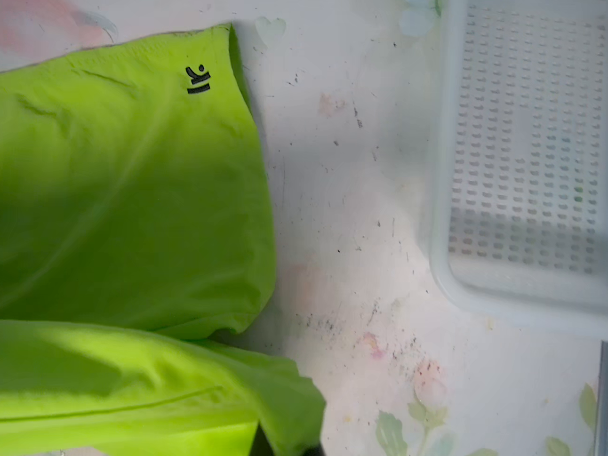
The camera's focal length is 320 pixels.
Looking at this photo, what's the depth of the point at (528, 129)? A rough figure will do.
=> 36 cm
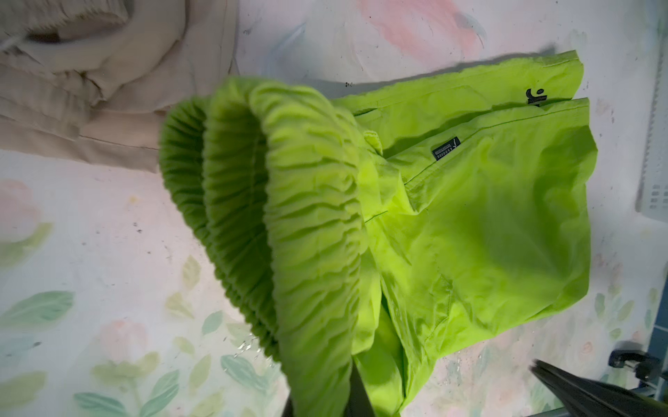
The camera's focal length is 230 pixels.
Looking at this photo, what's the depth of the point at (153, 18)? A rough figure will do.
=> 16 cm
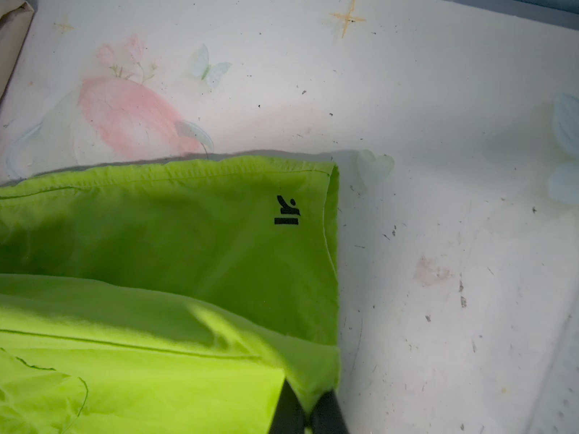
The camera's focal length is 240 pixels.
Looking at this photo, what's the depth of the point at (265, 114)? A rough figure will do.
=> 25 cm
